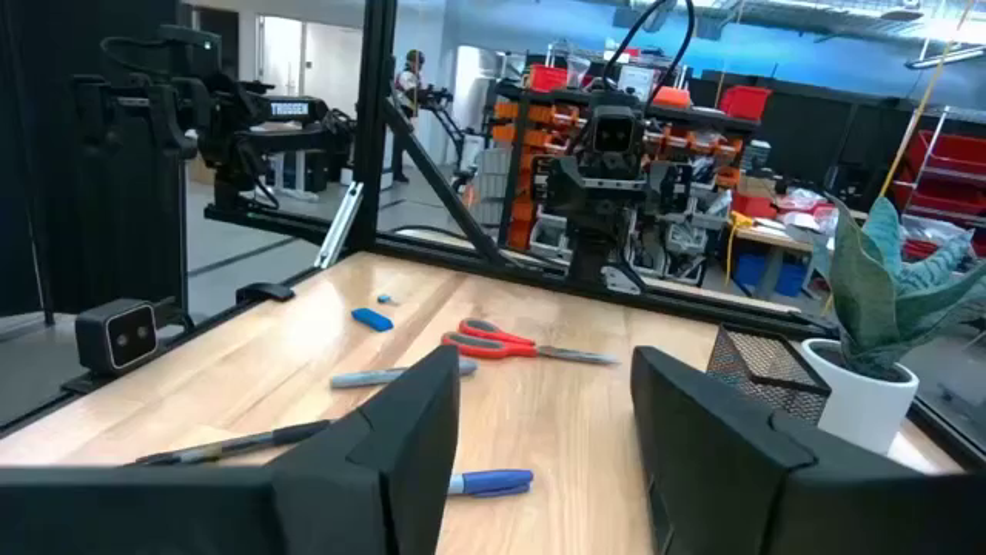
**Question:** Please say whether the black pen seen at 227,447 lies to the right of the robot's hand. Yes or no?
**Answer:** No.

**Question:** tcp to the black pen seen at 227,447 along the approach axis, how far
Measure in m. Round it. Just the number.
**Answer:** 0.17

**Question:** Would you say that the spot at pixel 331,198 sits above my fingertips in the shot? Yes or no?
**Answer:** Yes.

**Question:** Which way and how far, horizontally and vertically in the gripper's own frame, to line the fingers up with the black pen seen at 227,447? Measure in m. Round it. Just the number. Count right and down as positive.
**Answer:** -0.19, 0.16

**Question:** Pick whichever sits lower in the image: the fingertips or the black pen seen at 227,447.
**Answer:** The black pen seen at 227,447.

